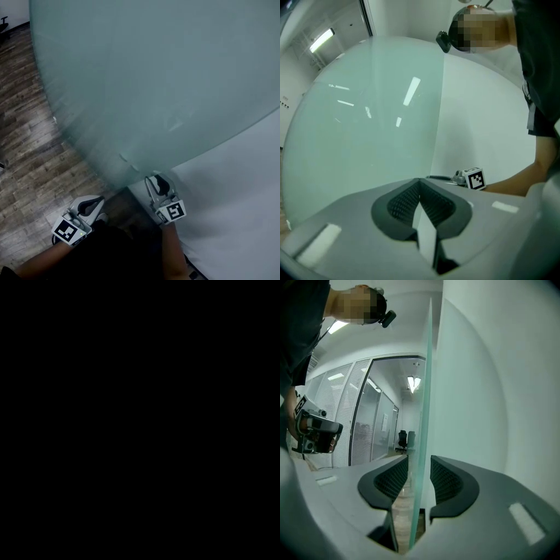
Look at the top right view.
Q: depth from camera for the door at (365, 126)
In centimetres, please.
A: I'd say 46.1 centimetres.
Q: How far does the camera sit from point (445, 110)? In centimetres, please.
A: Depth: 49.8 centimetres.
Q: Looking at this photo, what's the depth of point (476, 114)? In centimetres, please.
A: 45.7 centimetres.
